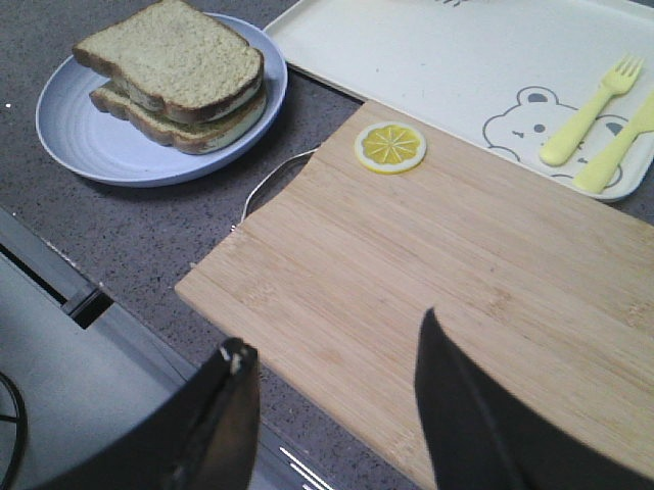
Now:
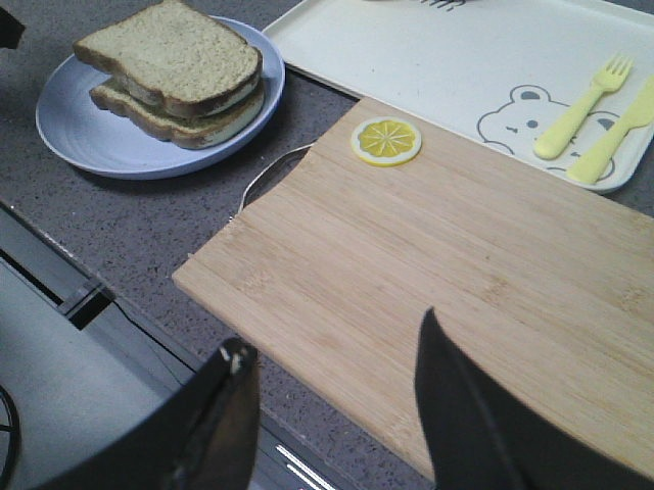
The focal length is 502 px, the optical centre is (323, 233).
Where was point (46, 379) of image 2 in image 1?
[52, 369]
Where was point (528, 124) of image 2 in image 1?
[535, 128]
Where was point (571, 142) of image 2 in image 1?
[579, 147]
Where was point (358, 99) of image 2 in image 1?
[362, 102]
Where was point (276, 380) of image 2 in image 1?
[279, 394]
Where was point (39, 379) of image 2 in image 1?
[45, 369]
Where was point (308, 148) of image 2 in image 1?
[311, 154]
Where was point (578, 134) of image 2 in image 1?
[586, 139]
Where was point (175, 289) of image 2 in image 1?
[177, 300]
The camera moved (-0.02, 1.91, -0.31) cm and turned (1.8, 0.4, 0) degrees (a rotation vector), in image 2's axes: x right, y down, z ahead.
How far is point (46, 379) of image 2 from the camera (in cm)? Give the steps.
Same point in image 1: (52, 369)
Lens distortion: small
Corrected for the turn = (52, 369) rotated by (-1.8, -0.4, 0) degrees = (45, 387)
Disparity in y = 387 − 379 = 8 px, too small to triangulate
Depth by eye ≈ 123.0 cm
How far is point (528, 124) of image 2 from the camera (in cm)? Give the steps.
Same point in image 1: (535, 128)
Lens distortion: small
Corrected for the turn = (535, 128) rotated by (-1.8, -0.4, 0) degrees = (530, 145)
Disparity in y = 145 − 124 = 21 px
Pixels from centre = 145 − 233 = -88 px
Depth = (focal length × move down − pixels from centre × move ahead) ÷ disparity = (502 × 1.91 − (-88) × (-0.31)) ÷ 21 = (958.82 − 27.28) ÷ 21 = 931.54 ÷ 21 = 44.4 cm
